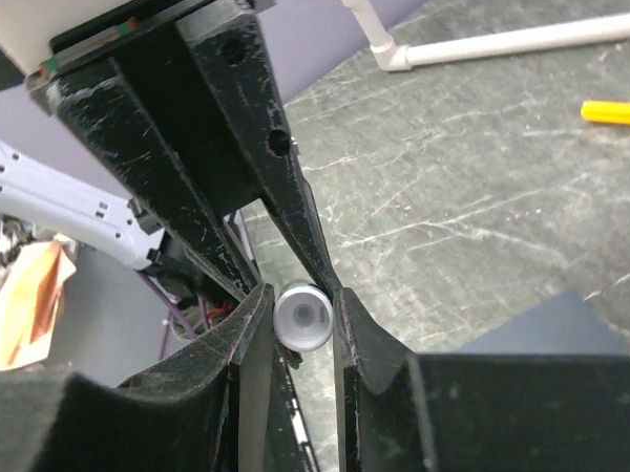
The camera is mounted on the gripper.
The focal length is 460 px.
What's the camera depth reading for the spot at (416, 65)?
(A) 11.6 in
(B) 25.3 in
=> B
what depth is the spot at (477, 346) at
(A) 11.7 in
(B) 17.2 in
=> B
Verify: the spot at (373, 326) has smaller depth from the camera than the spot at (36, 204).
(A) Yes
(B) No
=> A
